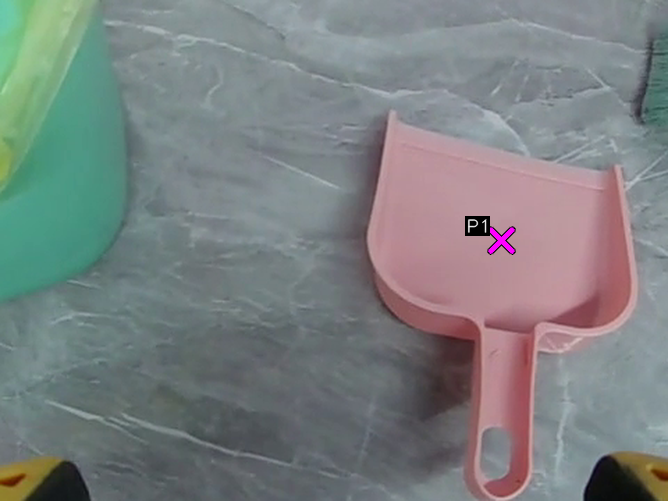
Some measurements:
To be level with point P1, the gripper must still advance 204 mm.
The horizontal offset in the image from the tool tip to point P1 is 82 mm right.
